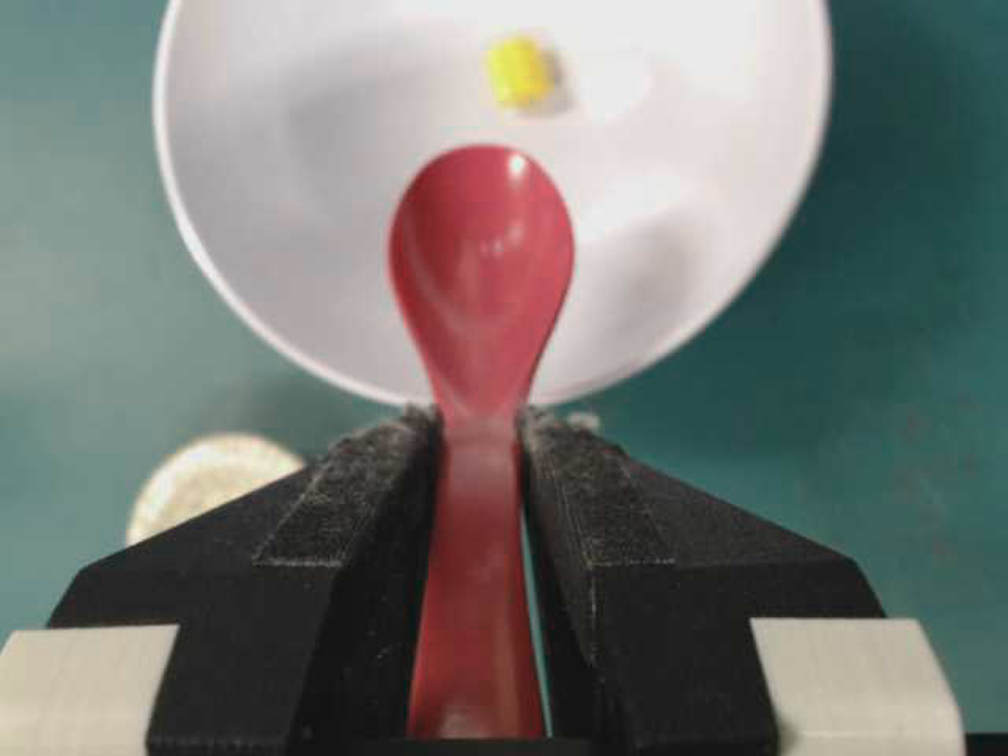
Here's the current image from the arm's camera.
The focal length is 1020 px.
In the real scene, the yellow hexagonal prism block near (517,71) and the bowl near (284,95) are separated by 61 millimeters, point to point.
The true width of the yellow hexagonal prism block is 16 millimeters.
